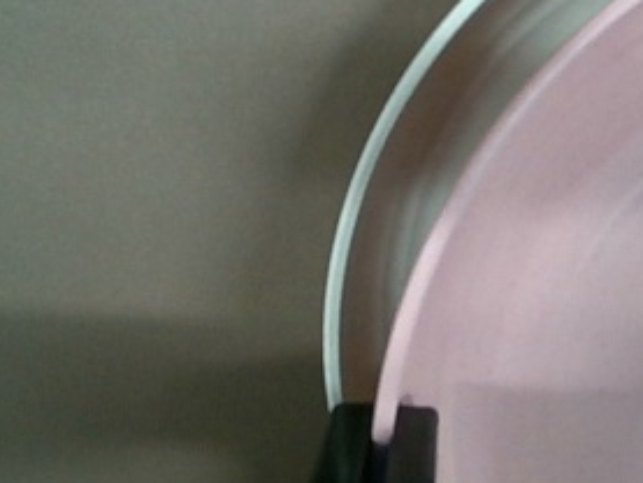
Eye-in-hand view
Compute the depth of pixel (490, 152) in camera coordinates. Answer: 161 millimetres, roughly.
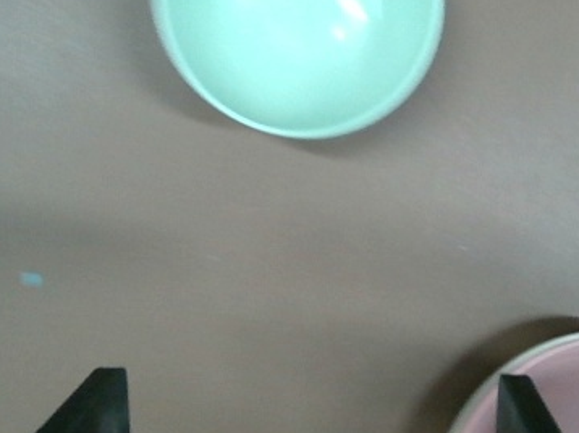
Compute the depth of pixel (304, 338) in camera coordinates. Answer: 364 millimetres, roughly.
